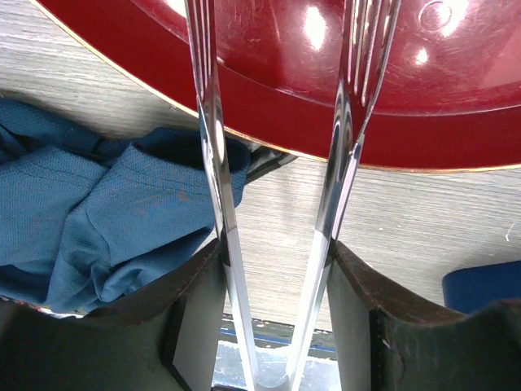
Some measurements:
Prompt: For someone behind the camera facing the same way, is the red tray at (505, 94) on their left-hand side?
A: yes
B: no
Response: B

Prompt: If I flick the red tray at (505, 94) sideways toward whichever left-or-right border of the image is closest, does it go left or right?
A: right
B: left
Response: A

